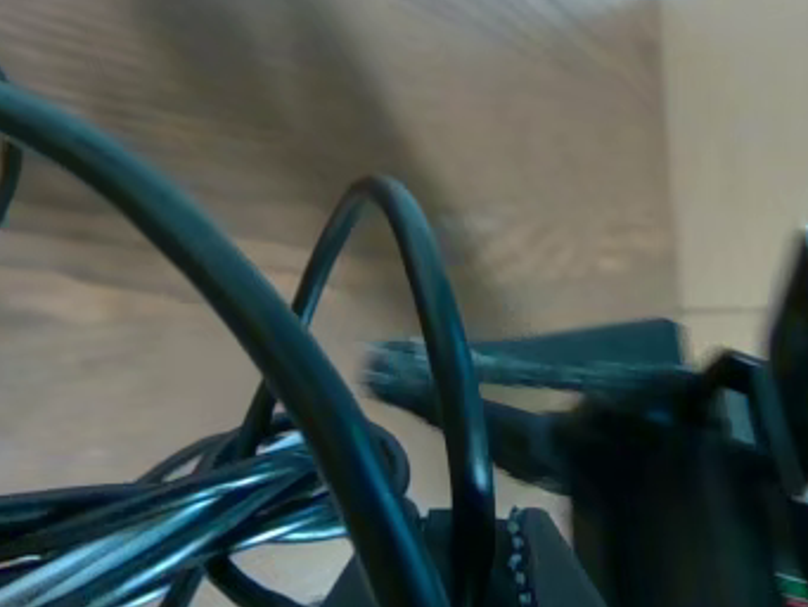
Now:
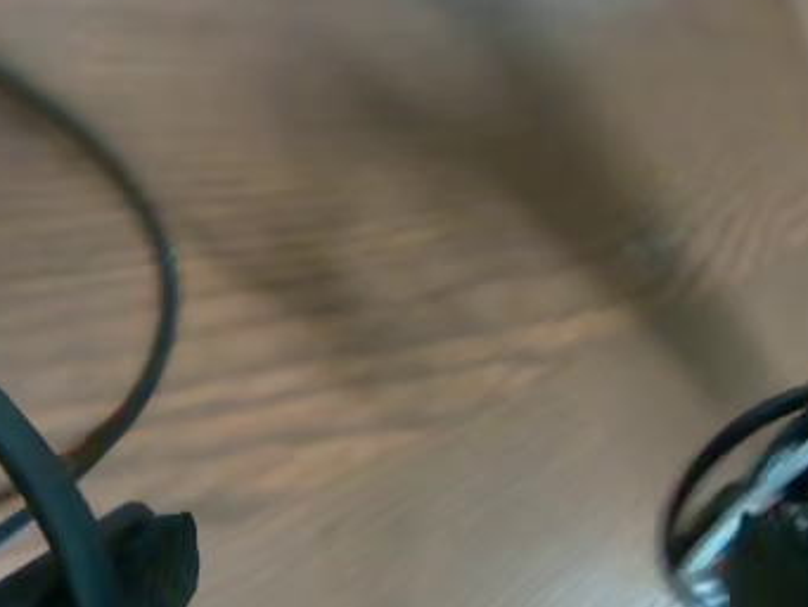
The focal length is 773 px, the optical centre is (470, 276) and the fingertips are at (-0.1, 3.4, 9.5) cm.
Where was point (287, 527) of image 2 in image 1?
[52, 348]
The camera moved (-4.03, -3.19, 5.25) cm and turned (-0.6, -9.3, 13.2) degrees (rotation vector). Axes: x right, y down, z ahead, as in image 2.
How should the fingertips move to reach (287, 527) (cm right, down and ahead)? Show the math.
Match in image 1: (52, 348)
Lens distortion: small
With the camera's turn undone = (52, 348) rotated by (0.6, 9.3, -13.2) degrees = (226, 409)
Shift in y = 409 - 527 = -118 px
Pixels from centre = 409 - 276 = 133 px
Depth = (focal length * move down - pixels from centre * move ahead) / shift = (773 * (-3.19) - 133 * 5.25) / (-118) = (-2465.87 - 698.25) / (-118) = -3164.12 / (-118) = 26.8 cm
Right of the camera = (x - centre x) * depth / focal length = (287 - 470) * 26.8 / 773 = -6.3 cm
Down from the camera = (y - centre y) * depth / focal length = (527 - 276) * 26.8 / 773 = 8.7 cm
Offset = (right, down, depth) - fingertips = (-6.3, 8.7, 26.8) - (-0.1, 3.4, 9.5) = (-6.2, 5.3, 17.3) cm
Between the fingers? no
